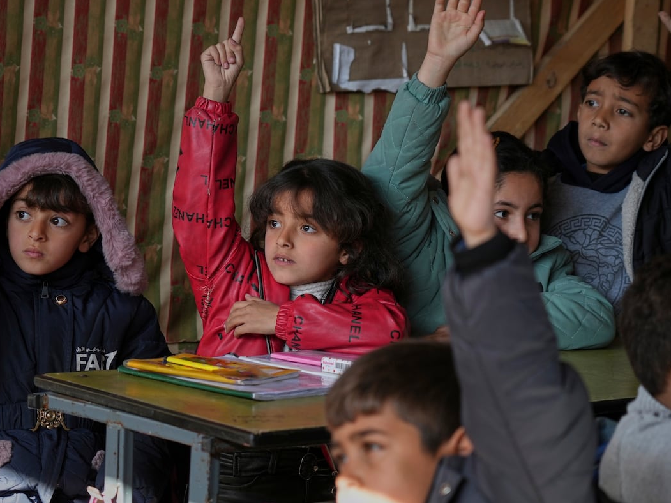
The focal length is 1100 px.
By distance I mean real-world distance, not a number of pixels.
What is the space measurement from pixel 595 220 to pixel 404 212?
731 millimetres

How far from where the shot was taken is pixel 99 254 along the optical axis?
10.9ft

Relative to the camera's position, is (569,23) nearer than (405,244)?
No

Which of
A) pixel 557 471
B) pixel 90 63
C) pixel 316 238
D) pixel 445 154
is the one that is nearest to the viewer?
pixel 557 471

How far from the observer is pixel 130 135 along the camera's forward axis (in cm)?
427

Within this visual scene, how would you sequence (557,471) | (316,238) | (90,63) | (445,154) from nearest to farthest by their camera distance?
(557,471) → (316,238) → (90,63) → (445,154)

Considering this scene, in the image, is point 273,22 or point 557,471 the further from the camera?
point 273,22

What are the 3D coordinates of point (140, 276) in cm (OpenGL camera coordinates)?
(-58, -7, -329)

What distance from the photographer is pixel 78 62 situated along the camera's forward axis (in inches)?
163

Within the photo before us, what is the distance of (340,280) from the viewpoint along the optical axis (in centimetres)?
315

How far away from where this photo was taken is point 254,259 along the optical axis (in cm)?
323

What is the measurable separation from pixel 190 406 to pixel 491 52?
3.11m

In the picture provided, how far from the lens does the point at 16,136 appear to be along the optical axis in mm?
4057

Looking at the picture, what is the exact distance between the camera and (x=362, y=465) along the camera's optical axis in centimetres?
151

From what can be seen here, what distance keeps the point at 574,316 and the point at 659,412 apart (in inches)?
53.0

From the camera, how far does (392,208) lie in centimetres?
331

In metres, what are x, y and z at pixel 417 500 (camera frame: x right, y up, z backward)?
(0.11, -0.35, -1.51)

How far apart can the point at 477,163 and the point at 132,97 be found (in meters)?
3.02

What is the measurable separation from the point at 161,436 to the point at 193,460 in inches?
3.4

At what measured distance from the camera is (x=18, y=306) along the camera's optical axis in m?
3.14

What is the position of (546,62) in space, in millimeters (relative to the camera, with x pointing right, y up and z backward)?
(958, 861, -4982)

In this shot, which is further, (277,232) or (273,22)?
(273,22)

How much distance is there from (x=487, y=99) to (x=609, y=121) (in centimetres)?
138
